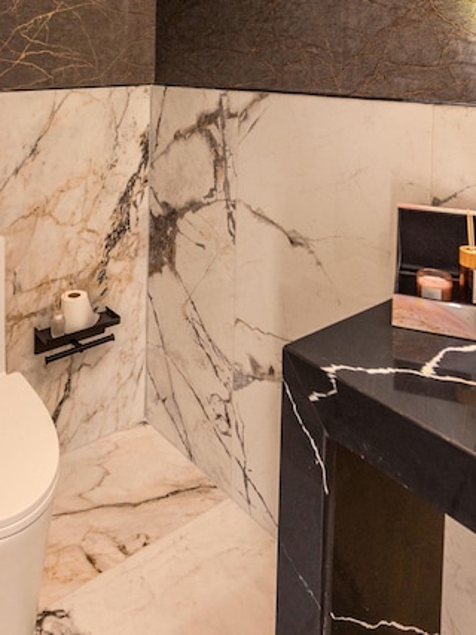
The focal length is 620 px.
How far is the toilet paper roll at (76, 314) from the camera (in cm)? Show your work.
Opposite edges: (72, 289), (72, 333)
Actual size ≈ 14.7 cm
Size in the image = 333 - 289 = 44 px
Distance = focal length * actual size / size in the image = 620 * 14.7 / 44 = 207.1 cm
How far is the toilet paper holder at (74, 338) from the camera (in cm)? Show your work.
Opposite edges: (33, 348), (120, 322)
Actual size ≈ 30.4 cm
Size in the image = sqrt((120 - 33)^2 + (348 - 322)^2) = 91 px
Distance = focal length * actual size / size in the image = 620 * 30.4 / 91 = 207.1 cm
